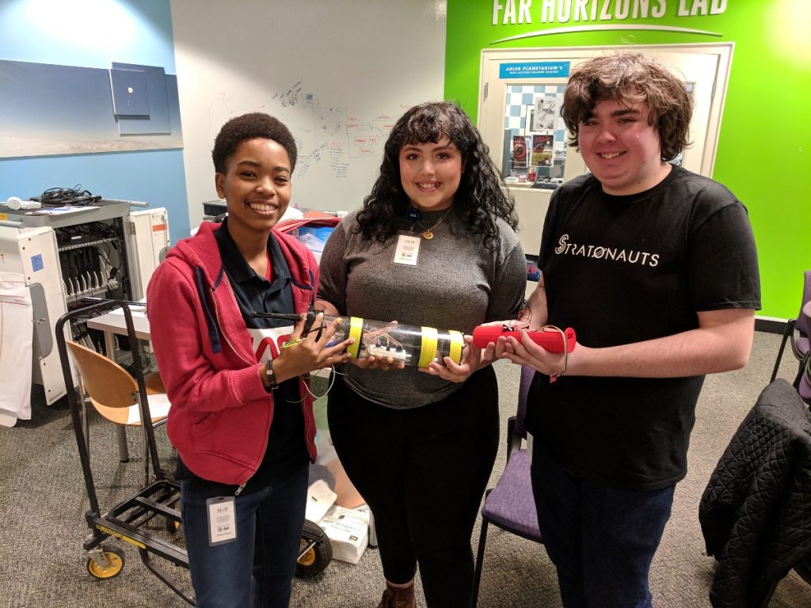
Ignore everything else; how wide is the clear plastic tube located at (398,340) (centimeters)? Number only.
7.7

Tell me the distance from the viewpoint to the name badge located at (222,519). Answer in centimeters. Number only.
139.7

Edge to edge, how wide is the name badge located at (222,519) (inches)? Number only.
2.2

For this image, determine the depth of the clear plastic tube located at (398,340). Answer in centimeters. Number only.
147.9

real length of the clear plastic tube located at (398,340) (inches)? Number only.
12.8

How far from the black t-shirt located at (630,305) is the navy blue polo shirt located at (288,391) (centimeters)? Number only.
72.5

